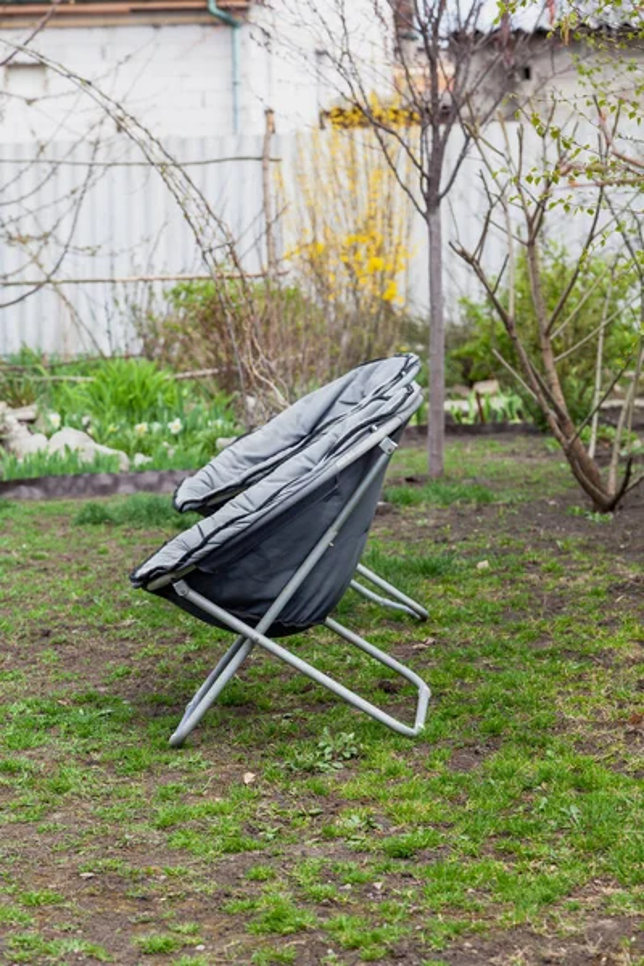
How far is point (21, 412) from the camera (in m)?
9.547
